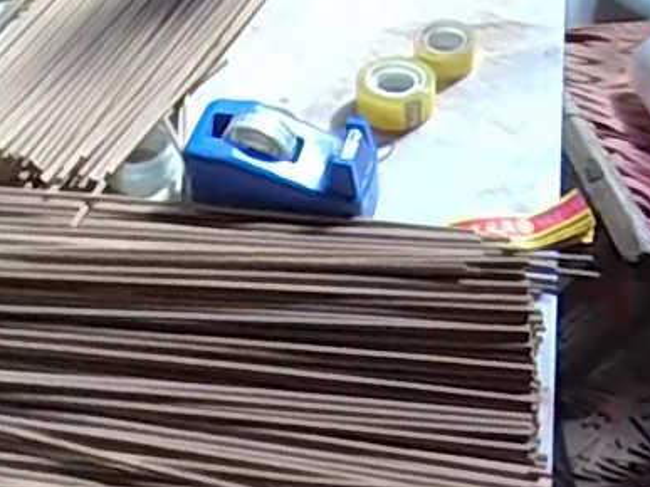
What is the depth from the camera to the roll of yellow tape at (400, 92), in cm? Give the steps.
Edges: (354, 97), (436, 97)
Real size across the line of sight ≈ 5.1 cm
Size in the image = 436 - 354 = 82 px
Focal length ≈ 960 px
Distance from the camera = focal length × real size / size in the image = 960 × 5.1 / 82 = 59.7 cm
